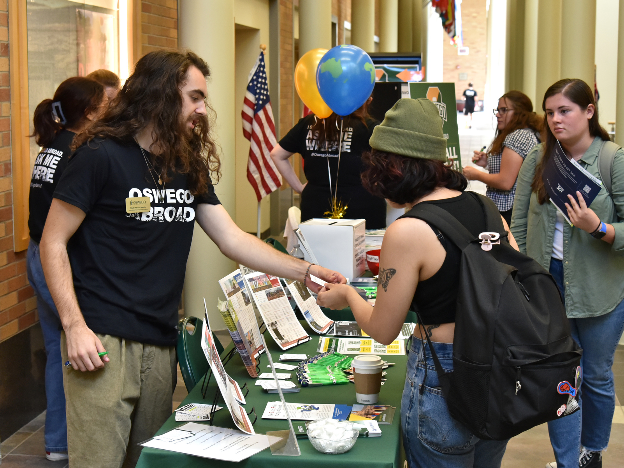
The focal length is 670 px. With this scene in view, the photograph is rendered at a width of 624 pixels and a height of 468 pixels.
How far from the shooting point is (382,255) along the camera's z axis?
5.57 ft

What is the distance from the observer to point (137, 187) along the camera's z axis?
1.95 meters

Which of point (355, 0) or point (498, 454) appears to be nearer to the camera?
point (498, 454)

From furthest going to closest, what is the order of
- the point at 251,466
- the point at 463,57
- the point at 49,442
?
the point at 463,57
the point at 49,442
the point at 251,466

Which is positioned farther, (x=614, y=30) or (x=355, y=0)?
(x=614, y=30)

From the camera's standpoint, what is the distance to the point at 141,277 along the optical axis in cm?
198

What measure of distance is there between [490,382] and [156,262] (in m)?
1.02

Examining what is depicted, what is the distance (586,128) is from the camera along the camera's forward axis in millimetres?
2695

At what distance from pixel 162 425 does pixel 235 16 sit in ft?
21.2

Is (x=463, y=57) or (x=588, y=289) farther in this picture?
(x=463, y=57)

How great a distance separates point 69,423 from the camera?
1964 millimetres

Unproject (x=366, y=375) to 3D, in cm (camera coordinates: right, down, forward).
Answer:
(16, 42, 201)

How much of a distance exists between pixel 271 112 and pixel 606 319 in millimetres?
3629

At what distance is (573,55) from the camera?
6.90 metres

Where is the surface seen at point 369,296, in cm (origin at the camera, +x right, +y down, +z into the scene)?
(27, 29, 312)

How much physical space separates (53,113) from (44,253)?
1580mm

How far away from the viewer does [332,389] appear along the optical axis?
2.18 m

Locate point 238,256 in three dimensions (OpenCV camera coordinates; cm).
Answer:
(-25, 8, 230)

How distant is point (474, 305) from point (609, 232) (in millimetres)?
1294

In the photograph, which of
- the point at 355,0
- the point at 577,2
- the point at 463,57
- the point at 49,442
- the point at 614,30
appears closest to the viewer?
the point at 49,442

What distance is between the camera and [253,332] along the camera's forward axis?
93.0 inches

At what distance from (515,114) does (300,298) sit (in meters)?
2.71

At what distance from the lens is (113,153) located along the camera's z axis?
6.38ft
